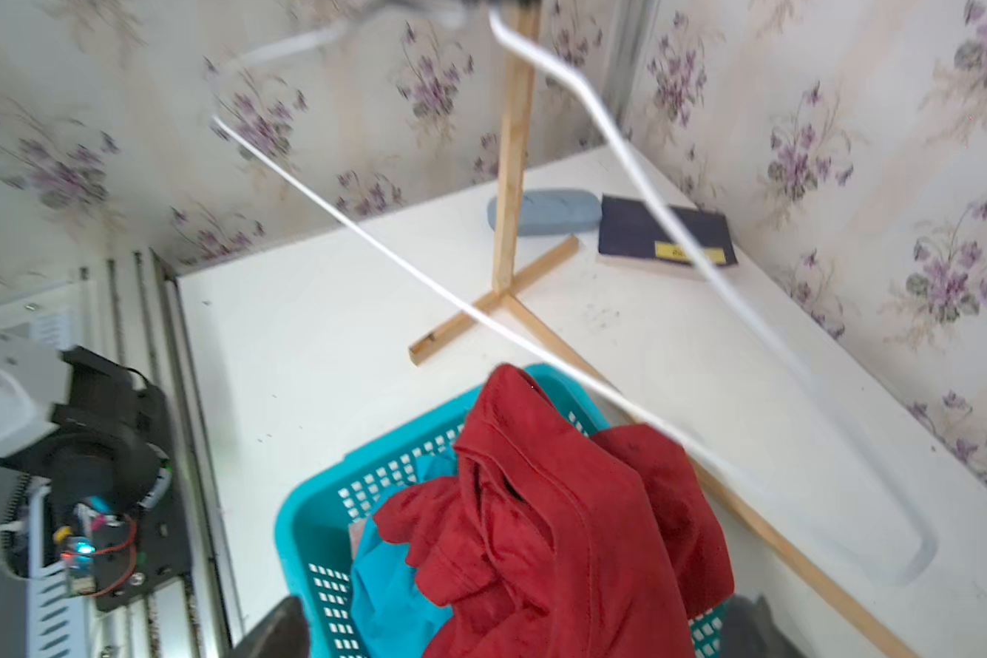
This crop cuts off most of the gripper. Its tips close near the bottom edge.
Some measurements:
**Q: how far are the fingertips from the teal basket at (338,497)? Report lengths in mm. Number only.**
329

